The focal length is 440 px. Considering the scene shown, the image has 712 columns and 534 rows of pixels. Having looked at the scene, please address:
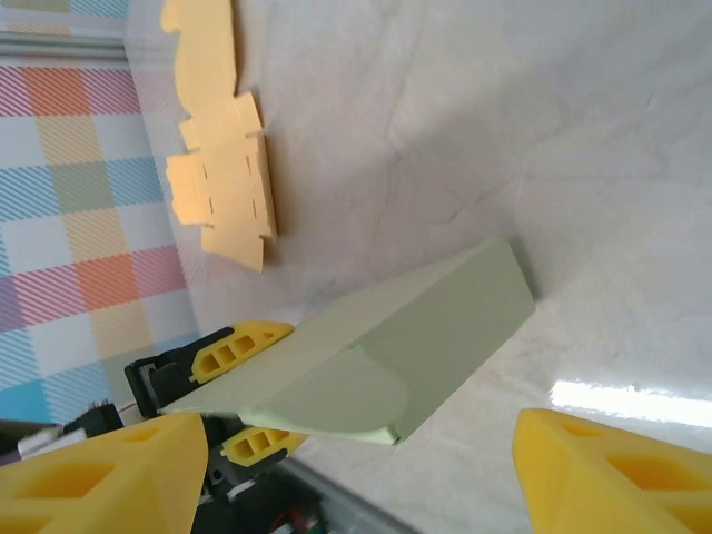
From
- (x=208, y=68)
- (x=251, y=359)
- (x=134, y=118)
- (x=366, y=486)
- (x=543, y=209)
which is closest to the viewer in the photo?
(x=543, y=209)

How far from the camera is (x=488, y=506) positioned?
0.901 feet

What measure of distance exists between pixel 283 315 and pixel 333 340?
30.9 cm

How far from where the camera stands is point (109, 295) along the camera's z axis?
2.546 feet

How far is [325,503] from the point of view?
19.31 inches

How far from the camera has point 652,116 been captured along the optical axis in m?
0.16

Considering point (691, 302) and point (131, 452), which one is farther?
point (691, 302)

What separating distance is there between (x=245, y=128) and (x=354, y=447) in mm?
328

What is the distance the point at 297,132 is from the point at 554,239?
233mm

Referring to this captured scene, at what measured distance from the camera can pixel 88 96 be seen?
2.610 ft

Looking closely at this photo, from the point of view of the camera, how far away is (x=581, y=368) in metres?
0.20

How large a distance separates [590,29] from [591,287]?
104 mm

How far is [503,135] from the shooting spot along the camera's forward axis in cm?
20.8

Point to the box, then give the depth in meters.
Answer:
(434, 323), 0.165 meters

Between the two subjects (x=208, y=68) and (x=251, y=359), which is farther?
(x=208, y=68)

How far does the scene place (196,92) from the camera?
521mm

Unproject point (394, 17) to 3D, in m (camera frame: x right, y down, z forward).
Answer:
(0.025, -0.143, 0.247)

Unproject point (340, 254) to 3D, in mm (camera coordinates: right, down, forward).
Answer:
(-8, -11, 349)
